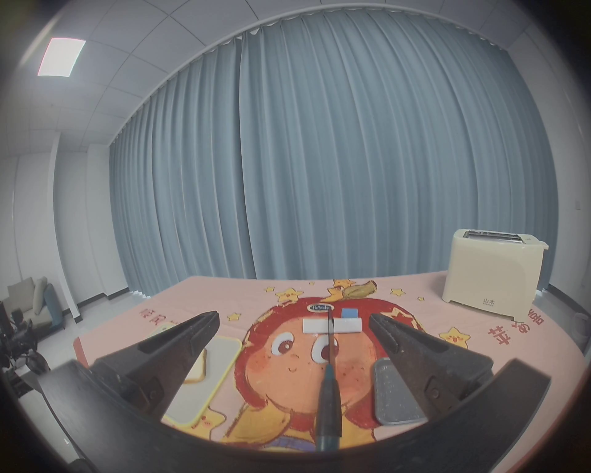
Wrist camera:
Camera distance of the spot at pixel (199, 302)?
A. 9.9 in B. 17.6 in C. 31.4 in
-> B.
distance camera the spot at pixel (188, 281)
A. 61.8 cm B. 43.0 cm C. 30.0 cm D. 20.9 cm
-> A.
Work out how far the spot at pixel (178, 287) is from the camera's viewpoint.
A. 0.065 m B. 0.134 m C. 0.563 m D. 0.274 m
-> C.
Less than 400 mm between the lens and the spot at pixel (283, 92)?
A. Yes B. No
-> B.
